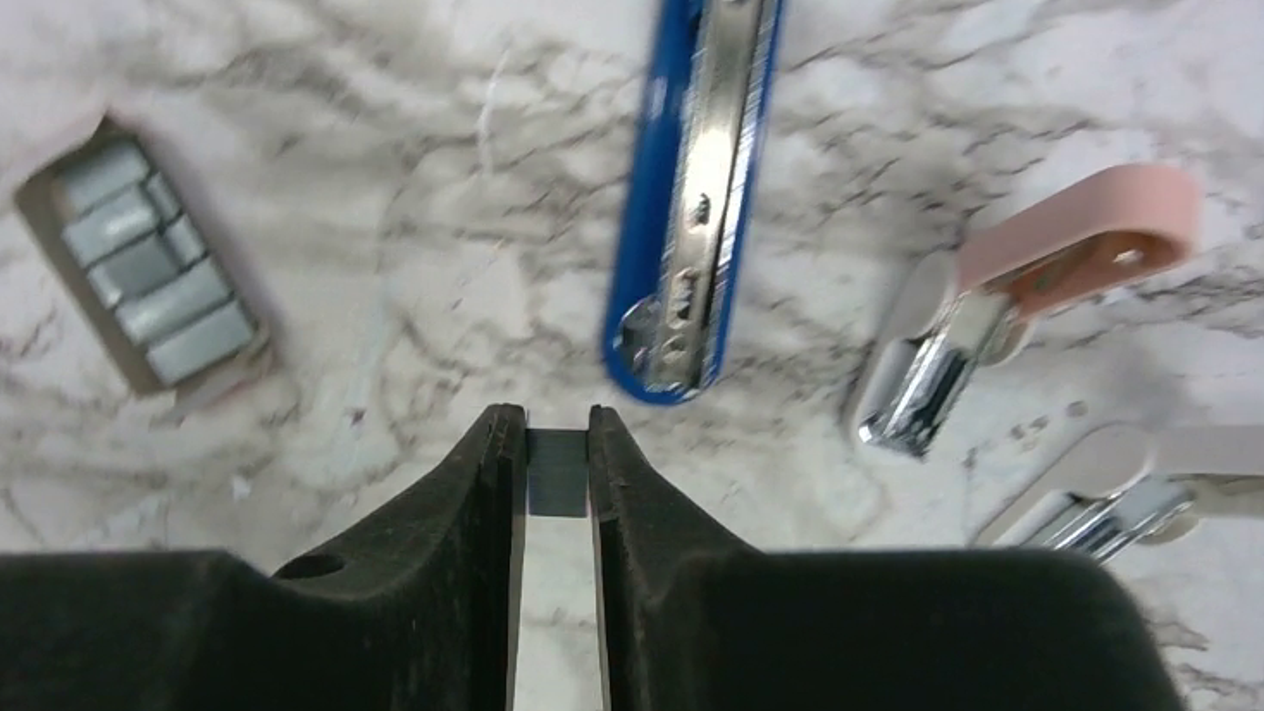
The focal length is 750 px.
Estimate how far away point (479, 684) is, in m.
0.086
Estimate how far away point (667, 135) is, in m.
0.205
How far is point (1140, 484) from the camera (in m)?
0.211
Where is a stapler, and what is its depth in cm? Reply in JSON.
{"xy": [1108, 233], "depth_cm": 16.0}
